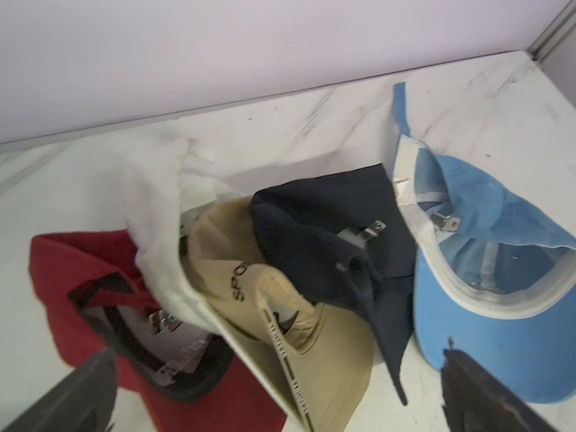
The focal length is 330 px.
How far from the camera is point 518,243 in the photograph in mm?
349

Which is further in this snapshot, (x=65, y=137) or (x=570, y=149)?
(x=570, y=149)

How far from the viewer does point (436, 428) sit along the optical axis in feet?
1.142

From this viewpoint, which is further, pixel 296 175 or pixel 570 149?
pixel 570 149

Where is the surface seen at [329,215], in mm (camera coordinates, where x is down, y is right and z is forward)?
(-2, 44, 359)

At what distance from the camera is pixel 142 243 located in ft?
0.879

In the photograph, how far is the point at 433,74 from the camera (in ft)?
1.823

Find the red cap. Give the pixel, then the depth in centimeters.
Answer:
(66,265), 23.2 centimeters

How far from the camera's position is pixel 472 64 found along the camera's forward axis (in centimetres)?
58.2

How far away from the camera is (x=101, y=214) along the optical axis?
0.375 m

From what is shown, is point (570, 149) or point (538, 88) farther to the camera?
point (538, 88)

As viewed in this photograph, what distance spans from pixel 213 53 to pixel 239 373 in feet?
1.136

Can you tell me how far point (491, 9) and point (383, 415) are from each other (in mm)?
581

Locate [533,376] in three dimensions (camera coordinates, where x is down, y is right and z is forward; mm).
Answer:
(145, 240, 339)

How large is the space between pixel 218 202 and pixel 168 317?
4.93 inches

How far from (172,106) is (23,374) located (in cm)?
32.7

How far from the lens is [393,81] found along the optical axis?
0.534 metres

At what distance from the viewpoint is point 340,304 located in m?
0.264
